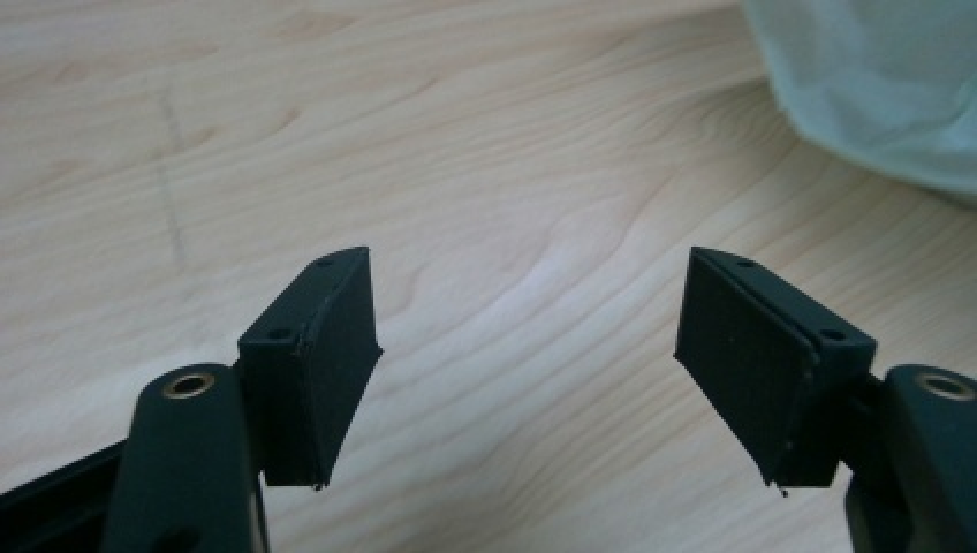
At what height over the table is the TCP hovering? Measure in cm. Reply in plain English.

The tips are 4.8 cm up.

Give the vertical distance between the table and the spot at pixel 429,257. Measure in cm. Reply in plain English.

It's 0.0 cm up.

